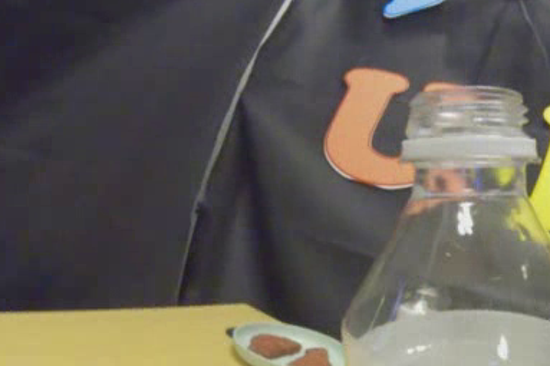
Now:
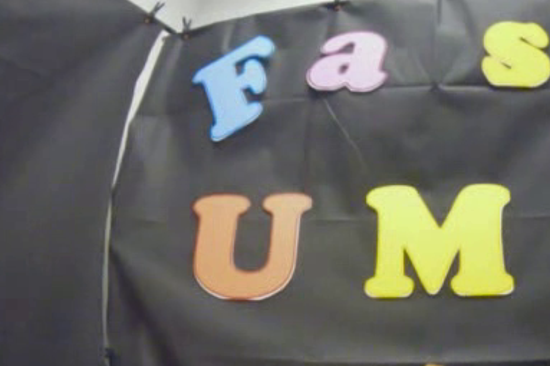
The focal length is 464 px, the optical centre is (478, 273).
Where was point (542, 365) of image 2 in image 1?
out of view
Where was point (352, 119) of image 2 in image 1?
[548, 27]
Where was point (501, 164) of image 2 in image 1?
out of view
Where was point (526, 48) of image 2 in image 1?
out of view
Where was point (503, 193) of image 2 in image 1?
out of view
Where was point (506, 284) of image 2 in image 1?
out of view
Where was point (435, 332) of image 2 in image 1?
out of view
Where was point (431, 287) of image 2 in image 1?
out of view
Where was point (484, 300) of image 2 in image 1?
out of view
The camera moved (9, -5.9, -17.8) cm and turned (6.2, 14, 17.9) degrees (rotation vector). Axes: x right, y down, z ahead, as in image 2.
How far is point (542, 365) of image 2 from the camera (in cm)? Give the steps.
Same point in image 1: out of view, so can't triangulate
Depth by eye ≈ 100.0 cm
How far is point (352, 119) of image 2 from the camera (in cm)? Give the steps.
Same point in image 1: (548, 27)
Lens distortion: too large to triangulate
Depth by eye ≈ 108.8 cm
